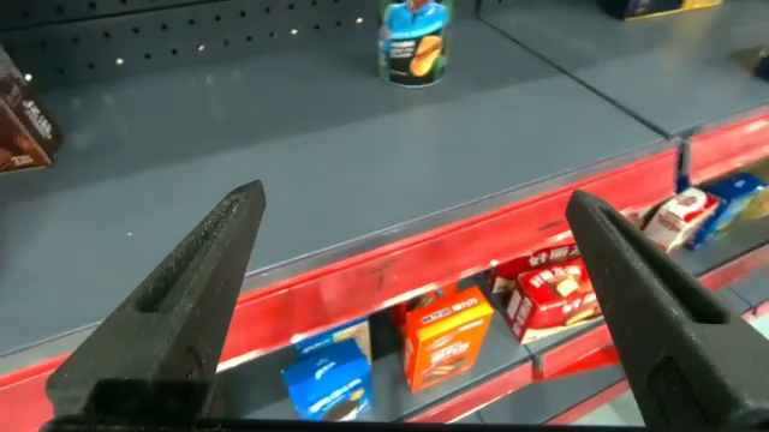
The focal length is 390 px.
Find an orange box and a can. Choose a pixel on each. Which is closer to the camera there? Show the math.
Orange box: pixel (447, 325), depth ≈ 43.3 cm
Can: pixel (415, 19), depth ≈ 33.1 cm
Compare the depths: 33.1 < 43.3
Answer: can
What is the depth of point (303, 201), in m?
0.269
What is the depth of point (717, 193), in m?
0.671
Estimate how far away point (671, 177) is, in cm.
32.6
